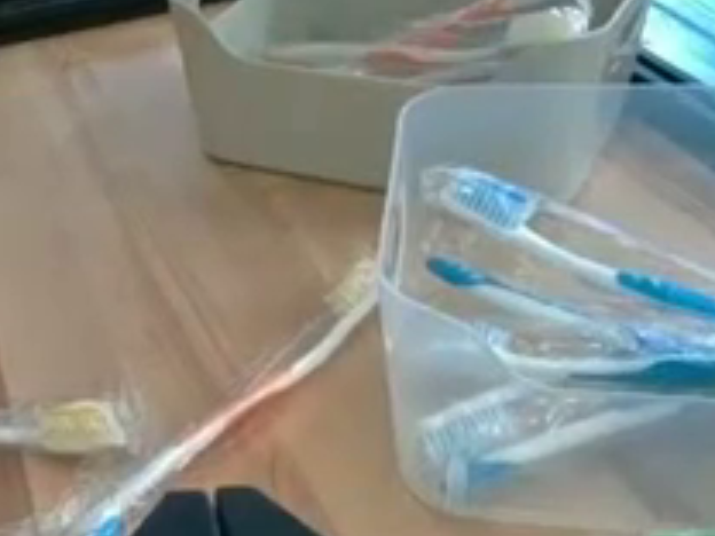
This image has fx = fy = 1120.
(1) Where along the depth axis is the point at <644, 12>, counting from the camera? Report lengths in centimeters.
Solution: I'd estimate 50.2 centimeters.
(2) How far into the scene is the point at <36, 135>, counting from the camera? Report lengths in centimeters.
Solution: The point at <36, 135> sits about 57.0 centimeters away.
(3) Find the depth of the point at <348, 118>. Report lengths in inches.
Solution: Its depth is about 19.5 inches.
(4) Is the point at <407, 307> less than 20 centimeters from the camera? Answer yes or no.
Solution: No.
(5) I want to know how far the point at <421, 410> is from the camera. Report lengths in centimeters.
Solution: Roughly 37.5 centimeters from the viewpoint.
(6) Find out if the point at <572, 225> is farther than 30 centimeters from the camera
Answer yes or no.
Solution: Yes.
